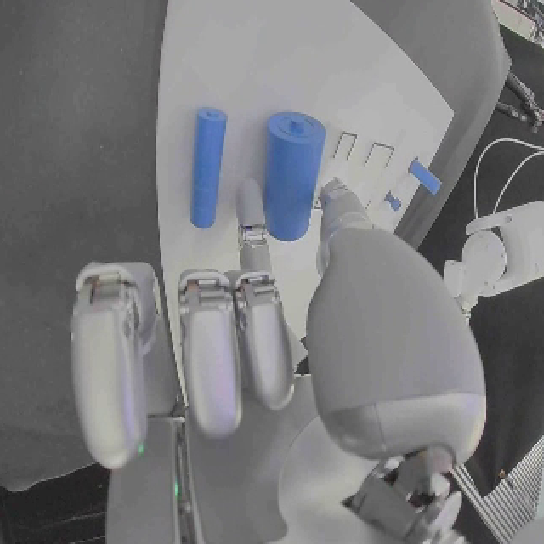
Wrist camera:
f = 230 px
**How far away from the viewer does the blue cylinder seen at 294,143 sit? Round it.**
Roughly 11 centimeters.

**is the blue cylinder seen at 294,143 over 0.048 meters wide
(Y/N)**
N

